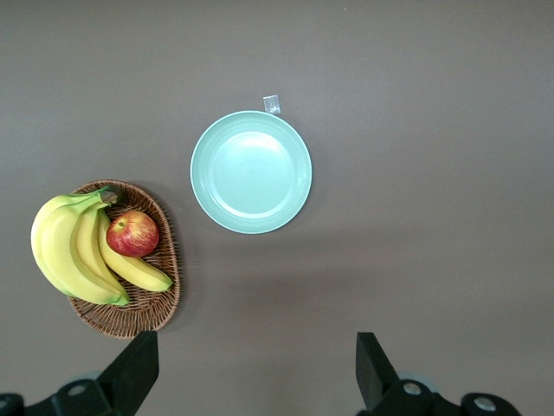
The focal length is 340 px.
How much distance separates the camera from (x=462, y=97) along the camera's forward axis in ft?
1.721

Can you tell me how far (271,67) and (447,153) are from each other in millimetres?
315

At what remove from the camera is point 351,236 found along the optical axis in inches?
22.40

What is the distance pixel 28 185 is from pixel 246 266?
1.347ft

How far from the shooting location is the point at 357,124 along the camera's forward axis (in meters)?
0.540

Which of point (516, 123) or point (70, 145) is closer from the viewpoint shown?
point (516, 123)

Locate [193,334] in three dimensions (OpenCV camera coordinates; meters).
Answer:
(-0.158, 0.224, 0.614)

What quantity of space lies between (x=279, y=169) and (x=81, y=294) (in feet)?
1.178

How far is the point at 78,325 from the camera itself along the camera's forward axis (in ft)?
2.047

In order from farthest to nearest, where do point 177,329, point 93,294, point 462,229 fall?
point 177,329, point 462,229, point 93,294

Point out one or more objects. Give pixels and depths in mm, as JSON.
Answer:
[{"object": "small white tag", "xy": [271, 105], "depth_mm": 543}]

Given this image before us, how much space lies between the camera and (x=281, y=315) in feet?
1.961

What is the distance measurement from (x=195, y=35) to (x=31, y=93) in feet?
0.971

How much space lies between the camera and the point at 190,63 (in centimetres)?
53.9

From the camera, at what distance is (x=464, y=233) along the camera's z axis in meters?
0.558

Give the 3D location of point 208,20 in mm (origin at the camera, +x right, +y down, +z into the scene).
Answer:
(-113, -303, 528)

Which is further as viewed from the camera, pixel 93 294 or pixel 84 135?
pixel 84 135

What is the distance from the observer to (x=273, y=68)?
0.533 metres
